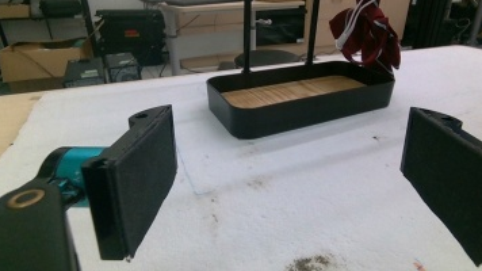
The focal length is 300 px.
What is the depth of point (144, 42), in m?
2.560
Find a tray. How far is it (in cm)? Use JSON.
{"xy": [272, 88], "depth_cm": 35.2}
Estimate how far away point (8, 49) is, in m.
2.002
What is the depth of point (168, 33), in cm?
177.9
